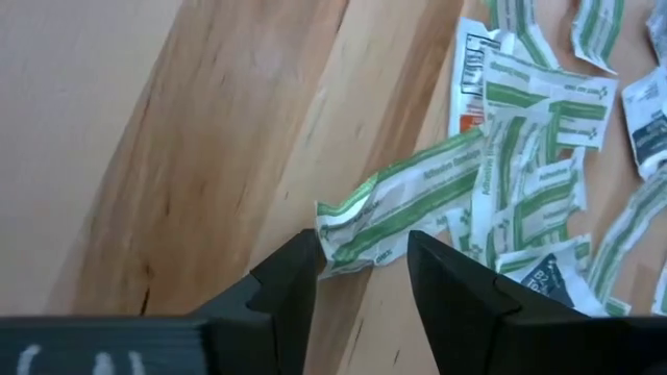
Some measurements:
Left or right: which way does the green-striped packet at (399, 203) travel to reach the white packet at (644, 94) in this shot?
right
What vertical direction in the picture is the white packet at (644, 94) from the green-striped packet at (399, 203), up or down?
up
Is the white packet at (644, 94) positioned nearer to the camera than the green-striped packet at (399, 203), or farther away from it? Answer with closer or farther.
farther
